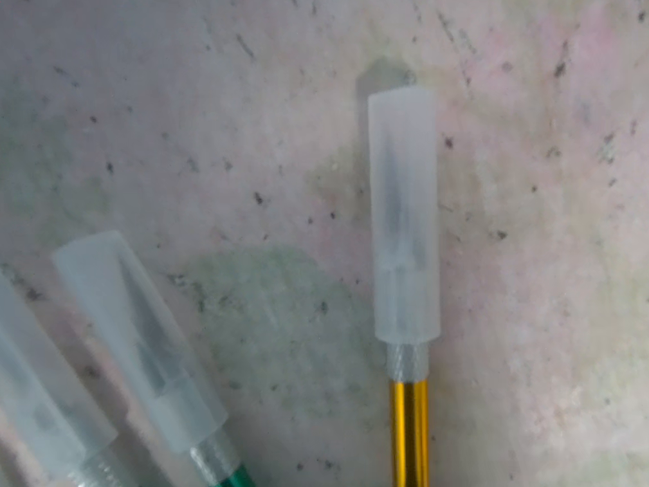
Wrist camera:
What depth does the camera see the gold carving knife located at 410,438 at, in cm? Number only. 8.3
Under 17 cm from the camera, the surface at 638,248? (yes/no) yes
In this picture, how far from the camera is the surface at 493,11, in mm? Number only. 73
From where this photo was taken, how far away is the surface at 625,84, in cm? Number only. 6.9
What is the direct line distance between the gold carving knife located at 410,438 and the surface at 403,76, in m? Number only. 0.064
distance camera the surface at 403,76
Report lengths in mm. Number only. 77
